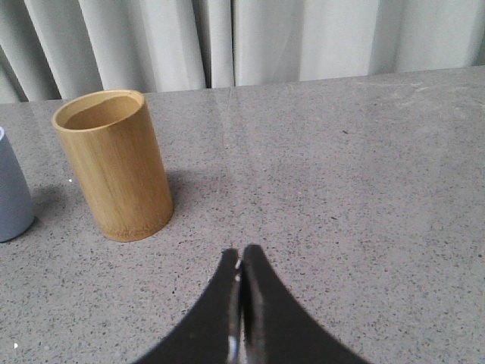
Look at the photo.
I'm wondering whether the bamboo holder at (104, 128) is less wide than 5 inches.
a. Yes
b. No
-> a
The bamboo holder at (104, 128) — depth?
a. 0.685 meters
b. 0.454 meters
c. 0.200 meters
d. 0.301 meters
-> d
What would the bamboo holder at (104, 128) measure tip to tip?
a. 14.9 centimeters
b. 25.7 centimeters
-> a
